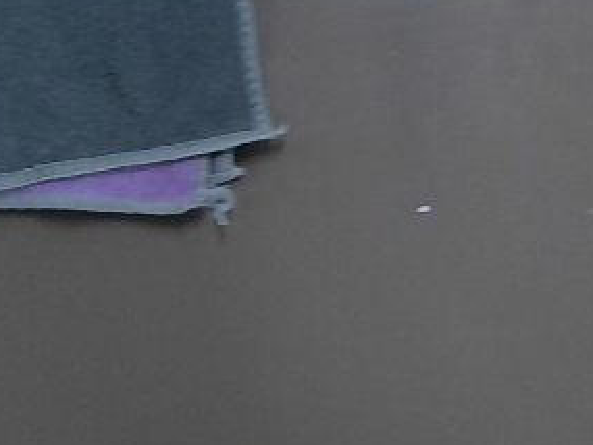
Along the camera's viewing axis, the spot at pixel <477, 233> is 0.356 meters out.
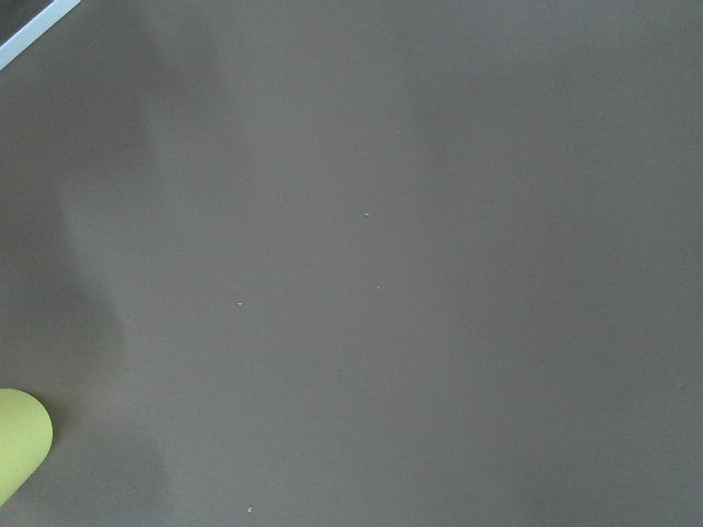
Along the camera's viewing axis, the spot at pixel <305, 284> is 0.327 meters out.
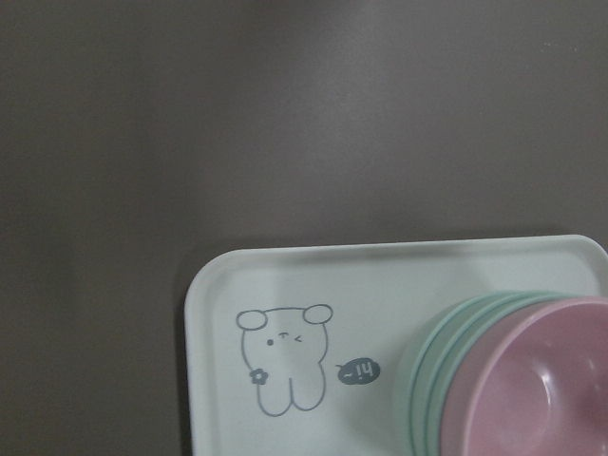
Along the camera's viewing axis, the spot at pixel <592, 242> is 0.323 meters out.
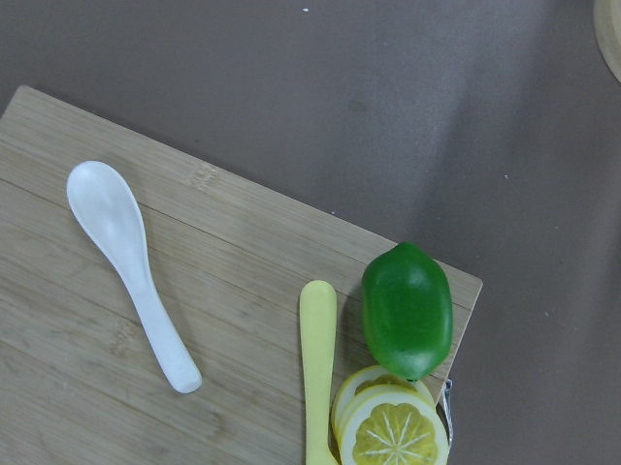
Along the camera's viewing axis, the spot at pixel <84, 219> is 0.268 meters out.
